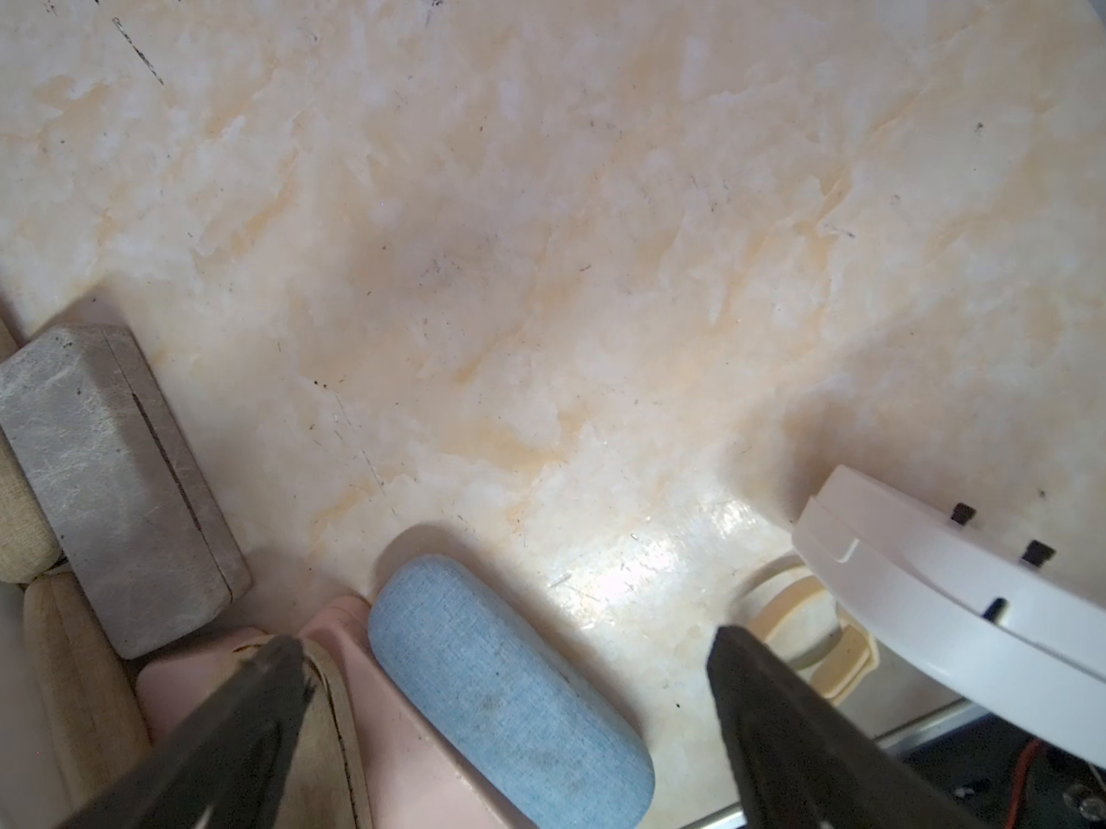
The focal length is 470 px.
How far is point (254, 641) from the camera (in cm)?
26.2
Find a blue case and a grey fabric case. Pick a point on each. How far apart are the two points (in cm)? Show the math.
Blue case: pixel (502, 695), depth ≈ 21.9 cm
Grey fabric case: pixel (78, 404), depth ≈ 23.9 cm
Difference across the image ≈ 25.3 cm
Depth difference = 23.9 − 21.9 = 2.0 cm
Total distance = √(difference across the image² + depth difference²) = √(25.3² + 2.0²) = 25.4 cm
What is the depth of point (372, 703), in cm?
23.5
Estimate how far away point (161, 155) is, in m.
0.255
